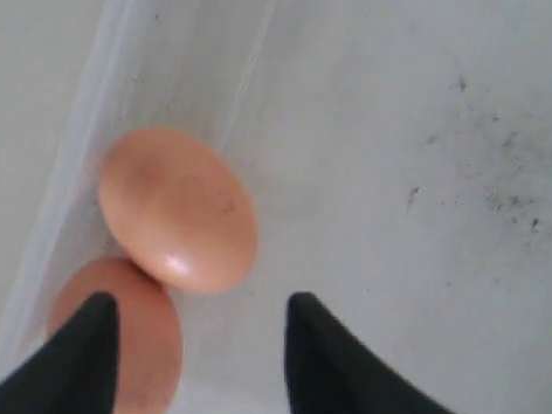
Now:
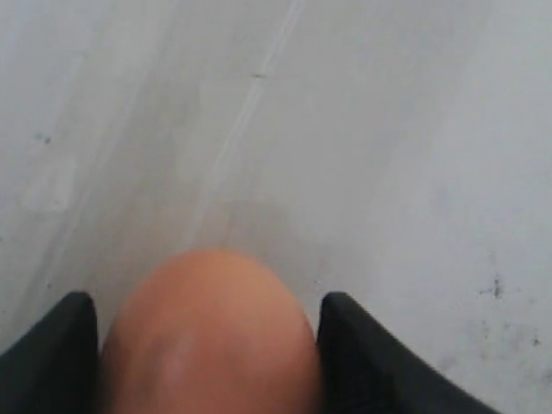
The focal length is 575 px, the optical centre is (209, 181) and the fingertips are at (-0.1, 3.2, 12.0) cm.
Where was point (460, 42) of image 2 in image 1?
out of view
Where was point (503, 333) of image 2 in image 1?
[470, 115]
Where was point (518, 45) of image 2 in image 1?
out of view
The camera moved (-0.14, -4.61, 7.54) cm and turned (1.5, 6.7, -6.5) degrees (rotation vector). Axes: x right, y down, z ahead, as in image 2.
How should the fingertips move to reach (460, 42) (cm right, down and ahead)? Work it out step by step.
Same point in image 1: out of view, so can't triangulate
Depth ≈ 13.4 cm
Right of the camera = (x - centre x) * depth / focal length = (460 - 209) * 13.4 / 575 = 5.8 cm
Down from the camera = (y - centre y) * depth / focal length = (42 - 181) * 13.4 / 575 = -3.2 cm
From the fingertips = (right, down, depth) - fingertips = (5.8, -3.2, 13.4) - (-0.1, 3.2, 12.0) = (5.9, -6.4, 1.4) cm
Between the fingers? no
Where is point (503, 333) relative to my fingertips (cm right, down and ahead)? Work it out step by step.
Same point in image 1: (470, 115)
Lens distortion: small
Corrected for the turn = (470, 115) rotated by (-1.5, -6.7, 6.5) degrees = (397, 158)
Disparity in y = 158 - 333 = -175 px
Pixels from centre = 158 - 181 = -23 px
Depth = (focal length * move down - pixels from centre * move ahead) / disparity = (575 * (-4.61) - (-23) * 7.54) / (-175) = (-2650.75 - (-173.42)) / (-175) = -2477.33 / (-175) = 14.2 cm
Right of the camera = (x - centre x) * depth / focal length = (503 - 209) * 14.2 / 575 = 7.3 cm
Down from the camera = (y - centre y) * depth / focal length = (333 - 181) * 14.2 / 575 = 3.8 cm
From the fingertips = (right, down, depth) - fingertips = (7.3, 3.8, 14.2) - (-0.1, 3.2, 12.0) = (7.4, 0.6, 2.2) cm
Between the fingers? no
